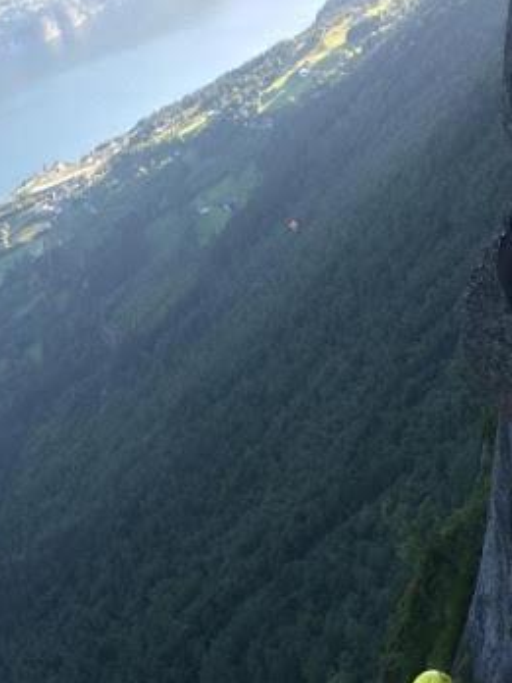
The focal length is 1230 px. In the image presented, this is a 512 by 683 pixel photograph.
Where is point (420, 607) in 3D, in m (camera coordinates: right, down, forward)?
(5.10, 8.19, 37.22)

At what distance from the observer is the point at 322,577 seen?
72000mm

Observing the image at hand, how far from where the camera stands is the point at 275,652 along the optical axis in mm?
68046

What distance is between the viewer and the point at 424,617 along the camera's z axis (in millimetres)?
36746

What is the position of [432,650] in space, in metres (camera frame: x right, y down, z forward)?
(4.98, 8.68, 33.77)

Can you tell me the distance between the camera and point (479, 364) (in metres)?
17.9

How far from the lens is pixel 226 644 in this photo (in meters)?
74.5

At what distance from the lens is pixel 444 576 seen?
3676 centimetres

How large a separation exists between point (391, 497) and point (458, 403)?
7223 mm

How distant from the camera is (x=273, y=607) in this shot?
74.1m

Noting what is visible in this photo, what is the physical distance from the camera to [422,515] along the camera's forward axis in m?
55.9

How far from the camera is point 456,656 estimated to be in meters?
28.5

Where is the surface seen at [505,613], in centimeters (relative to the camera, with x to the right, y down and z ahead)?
(416, 451, 2000)
